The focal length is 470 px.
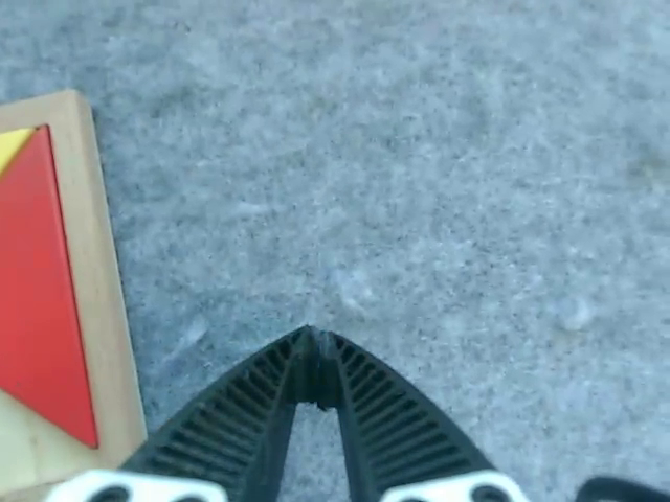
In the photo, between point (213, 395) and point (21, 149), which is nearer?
point (213, 395)

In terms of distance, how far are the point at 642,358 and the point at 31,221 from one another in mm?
186

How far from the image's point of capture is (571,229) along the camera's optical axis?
14.9cm

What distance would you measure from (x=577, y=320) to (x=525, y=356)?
2.0cm

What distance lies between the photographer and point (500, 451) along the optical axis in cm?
13.7

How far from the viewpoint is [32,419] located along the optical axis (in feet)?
0.434

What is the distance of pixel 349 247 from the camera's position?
14.8cm

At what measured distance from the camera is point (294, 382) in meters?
0.111

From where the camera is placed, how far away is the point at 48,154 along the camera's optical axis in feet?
0.475

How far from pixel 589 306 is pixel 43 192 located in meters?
0.168

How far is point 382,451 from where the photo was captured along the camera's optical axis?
0.284 ft

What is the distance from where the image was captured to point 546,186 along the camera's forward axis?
15.2 centimetres

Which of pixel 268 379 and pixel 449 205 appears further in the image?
pixel 449 205

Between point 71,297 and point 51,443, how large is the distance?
40 mm

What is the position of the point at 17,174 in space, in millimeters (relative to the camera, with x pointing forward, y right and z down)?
(144, -94, -22)

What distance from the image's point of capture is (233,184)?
15.1 cm

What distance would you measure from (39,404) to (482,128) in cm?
15.5

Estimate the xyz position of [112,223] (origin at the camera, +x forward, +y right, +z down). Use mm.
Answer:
(149, -68, -7)

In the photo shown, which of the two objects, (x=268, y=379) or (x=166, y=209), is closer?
(x=268, y=379)

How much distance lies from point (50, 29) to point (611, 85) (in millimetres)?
189

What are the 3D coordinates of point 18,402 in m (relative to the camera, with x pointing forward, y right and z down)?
(0.133, -0.087, 0.044)
